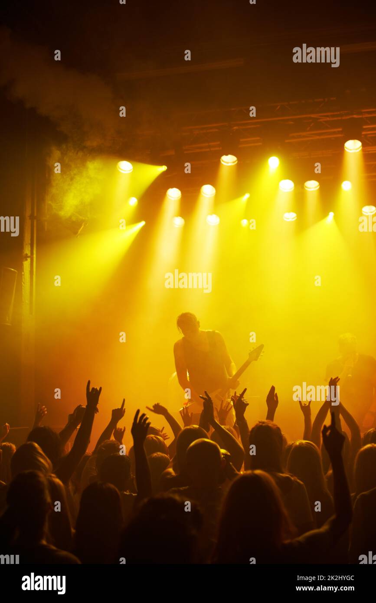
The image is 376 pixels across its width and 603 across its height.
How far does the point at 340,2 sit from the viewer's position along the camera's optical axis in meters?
6.77

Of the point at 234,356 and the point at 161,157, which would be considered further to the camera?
the point at 234,356

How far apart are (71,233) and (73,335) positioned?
2.22 m

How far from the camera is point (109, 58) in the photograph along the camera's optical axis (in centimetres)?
732

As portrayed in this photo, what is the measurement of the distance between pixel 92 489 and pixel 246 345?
933 cm

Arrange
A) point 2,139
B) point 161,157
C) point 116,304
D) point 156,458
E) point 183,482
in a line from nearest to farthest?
point 183,482
point 156,458
point 2,139
point 161,157
point 116,304

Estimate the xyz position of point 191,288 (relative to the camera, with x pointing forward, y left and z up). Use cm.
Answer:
(1176, -7, 30)

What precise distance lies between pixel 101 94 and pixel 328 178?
4.28 m

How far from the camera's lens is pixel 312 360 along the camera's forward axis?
1098cm

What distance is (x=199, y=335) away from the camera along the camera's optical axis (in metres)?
6.78

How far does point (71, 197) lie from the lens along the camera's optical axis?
825 centimetres

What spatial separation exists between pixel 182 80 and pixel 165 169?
1.53m

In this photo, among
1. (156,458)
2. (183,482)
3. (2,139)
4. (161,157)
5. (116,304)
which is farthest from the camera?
(116,304)

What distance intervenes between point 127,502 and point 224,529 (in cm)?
115

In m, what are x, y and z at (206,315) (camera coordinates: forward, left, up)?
(11.64, -0.44, -0.33)

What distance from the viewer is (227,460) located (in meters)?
2.83

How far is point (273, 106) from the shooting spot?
7.66m

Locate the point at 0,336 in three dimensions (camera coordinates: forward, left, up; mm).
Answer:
(6613, 2504, -466)

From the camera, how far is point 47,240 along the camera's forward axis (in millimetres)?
8641

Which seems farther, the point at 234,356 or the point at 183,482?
the point at 234,356

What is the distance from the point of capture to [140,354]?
1125cm

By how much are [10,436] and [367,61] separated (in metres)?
7.07
